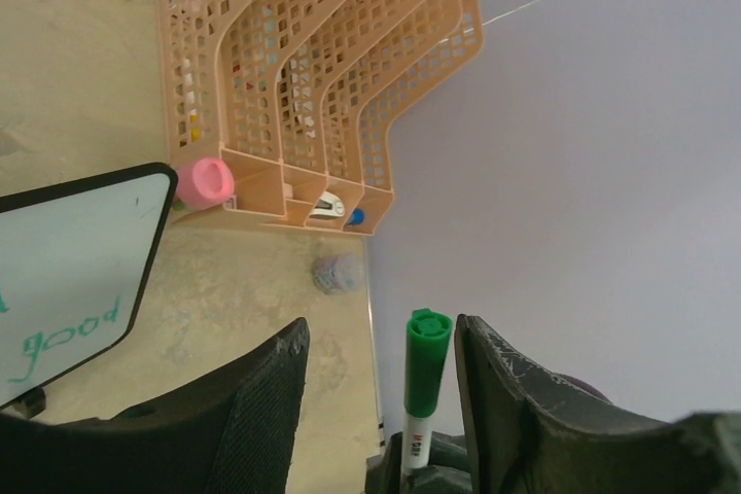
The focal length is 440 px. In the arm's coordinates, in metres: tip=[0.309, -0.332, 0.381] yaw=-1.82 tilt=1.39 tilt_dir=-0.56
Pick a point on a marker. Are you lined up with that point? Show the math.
Marker: pixel (430, 324)
Spot straight below the gripper: (10, 372)
Offset right in the picture ≈ -0.020 m, ignoring height (the point only appears right of the landing spot because of the viewpoint)
Offset up in the picture ≈ -0.006 m, ignoring height (the point only appears above the landing spot because of the viewpoint)
Picture right, in the arm's axes = (cos(yaw), sin(yaw)) = (cos(-1.82), sin(-1.82)) = (-0.247, -0.969)
Picture up, in the arm's axes = (-sin(yaw), cos(yaw)) = (0.969, -0.247)
Move = offset right · picture right + offset up · picture up = -0.020 · (-0.247, -0.969) + (-0.006) · (0.969, -0.247) = (-0.001, 0.021) m
Target = tip + move = (0.309, -0.332) + (-0.001, 0.021) = (0.308, -0.311) m
Length of the move = √((-0.001)² + 0.021²) = 0.021 m
Lined up (within 0.02 m)? 0.021 ≥ 0.02, so no
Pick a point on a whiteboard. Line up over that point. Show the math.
Whiteboard: pixel (66, 236)
Spot straight below the gripper: (10, 372)
Offset right in the picture ≈ -0.029 m, ignoring height (the point only appears right of the landing spot because of the viewpoint)
Offset up in the picture ≈ 0.065 m
Picture right, in the arm's axes = (cos(yaw), sin(yaw)) = (cos(-1.82), sin(-1.82)) = (-0.247, -0.969)
Picture up, in the arm's axes = (-sin(yaw), cos(yaw)) = (0.969, -0.247)
Move = offset right · picture right + offset up · picture up = -0.029 · (-0.247, -0.969) + 0.065 · (0.969, -0.247) = (0.070, 0.012) m
Target = tip + move = (0.309, -0.332) + (0.070, 0.012) = (0.379, -0.320) m
Length of the move = √(0.070² + 0.012²) = 0.071 m
Lined up before the move (within 0.02 m)? 0.071 ≥ 0.02, so no
